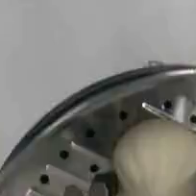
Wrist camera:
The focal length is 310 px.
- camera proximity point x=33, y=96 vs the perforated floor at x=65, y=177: the perforated floor at x=65, y=177
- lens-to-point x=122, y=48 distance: 39 cm
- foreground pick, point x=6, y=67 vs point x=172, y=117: point x=172, y=117
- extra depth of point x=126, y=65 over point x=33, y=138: 19 cm
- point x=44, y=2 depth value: 38 cm
